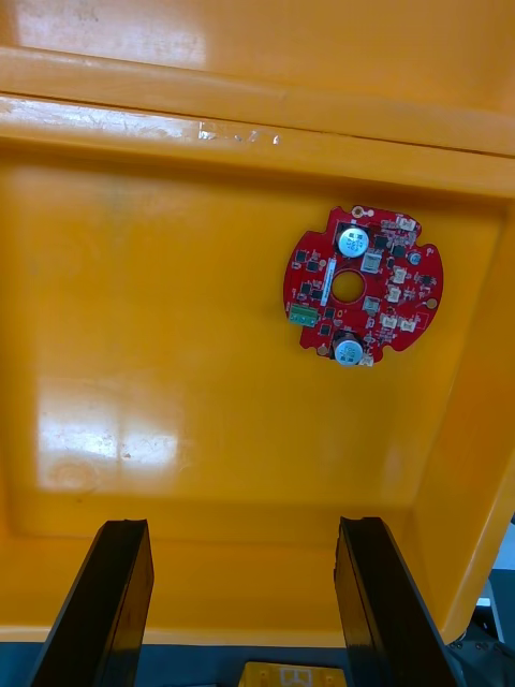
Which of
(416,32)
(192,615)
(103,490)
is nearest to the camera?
(416,32)

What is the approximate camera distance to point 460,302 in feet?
0.859

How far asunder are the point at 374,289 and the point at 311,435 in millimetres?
111

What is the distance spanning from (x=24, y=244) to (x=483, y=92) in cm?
26.3

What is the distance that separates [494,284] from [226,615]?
27.0 cm

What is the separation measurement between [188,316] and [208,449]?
0.098 meters

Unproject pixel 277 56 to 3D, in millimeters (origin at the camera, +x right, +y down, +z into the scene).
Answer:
(15, -139, 210)

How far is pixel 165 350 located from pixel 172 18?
17.5cm

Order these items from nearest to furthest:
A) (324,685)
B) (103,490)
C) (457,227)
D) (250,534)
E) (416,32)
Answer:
(416,32), (457,227), (103,490), (250,534), (324,685)

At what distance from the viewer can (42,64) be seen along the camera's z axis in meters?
0.153

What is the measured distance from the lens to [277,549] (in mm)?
324

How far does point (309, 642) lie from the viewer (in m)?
0.275

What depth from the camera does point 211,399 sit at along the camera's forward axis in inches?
10.95

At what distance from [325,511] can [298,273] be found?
0.187 m

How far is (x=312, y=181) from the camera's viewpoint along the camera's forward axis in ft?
0.697

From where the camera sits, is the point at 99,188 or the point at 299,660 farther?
the point at 299,660

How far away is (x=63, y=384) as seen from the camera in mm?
269

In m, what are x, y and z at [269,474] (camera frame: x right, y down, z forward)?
(0.016, 0.102, 0.303)

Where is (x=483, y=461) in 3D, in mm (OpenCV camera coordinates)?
(141, 76, 249)

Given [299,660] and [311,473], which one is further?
[299,660]

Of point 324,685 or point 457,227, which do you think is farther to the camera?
point 324,685

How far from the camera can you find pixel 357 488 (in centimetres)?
31.2

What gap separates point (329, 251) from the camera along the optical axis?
24.0cm
